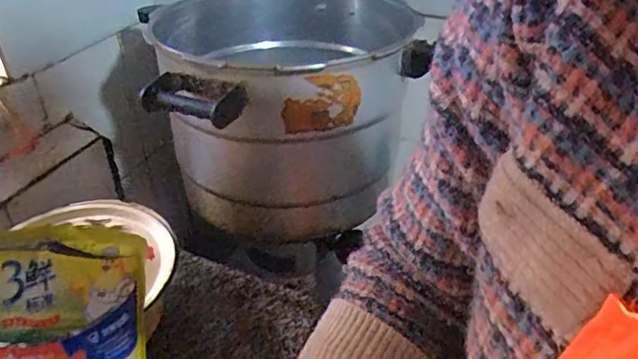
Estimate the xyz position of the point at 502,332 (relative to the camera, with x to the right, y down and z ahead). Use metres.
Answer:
(0.074, 0.062, 0.215)

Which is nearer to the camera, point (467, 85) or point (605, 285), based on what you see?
point (605, 285)

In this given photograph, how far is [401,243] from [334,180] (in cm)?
40.1

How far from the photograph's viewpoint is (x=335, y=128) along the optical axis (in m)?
0.665

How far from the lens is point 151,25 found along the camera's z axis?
0.799m

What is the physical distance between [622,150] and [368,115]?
1.729ft

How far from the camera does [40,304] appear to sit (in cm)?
49.2

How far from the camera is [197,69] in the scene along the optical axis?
0.630 metres

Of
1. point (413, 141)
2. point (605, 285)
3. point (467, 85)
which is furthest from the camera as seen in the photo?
point (413, 141)

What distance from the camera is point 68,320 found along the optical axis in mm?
503

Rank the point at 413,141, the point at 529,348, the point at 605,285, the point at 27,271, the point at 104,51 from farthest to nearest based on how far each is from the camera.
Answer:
the point at 104,51 → the point at 413,141 → the point at 27,271 → the point at 529,348 → the point at 605,285

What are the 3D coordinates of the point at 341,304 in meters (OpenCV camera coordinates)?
(0.015, 0.083, 0.349)

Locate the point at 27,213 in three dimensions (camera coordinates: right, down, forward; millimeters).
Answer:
(-447, 52, 793)

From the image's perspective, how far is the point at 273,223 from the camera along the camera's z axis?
750 millimetres

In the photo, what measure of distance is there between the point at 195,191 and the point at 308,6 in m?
0.386

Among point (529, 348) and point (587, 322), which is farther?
point (529, 348)

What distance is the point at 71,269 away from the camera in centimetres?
49.7

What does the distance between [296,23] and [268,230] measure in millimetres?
381

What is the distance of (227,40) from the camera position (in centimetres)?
88.7

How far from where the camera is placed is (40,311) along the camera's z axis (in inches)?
19.45

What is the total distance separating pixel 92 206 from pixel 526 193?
2.203 feet

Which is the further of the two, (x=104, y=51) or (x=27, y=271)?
(x=104, y=51)

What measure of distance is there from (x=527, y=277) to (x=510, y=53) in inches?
3.45
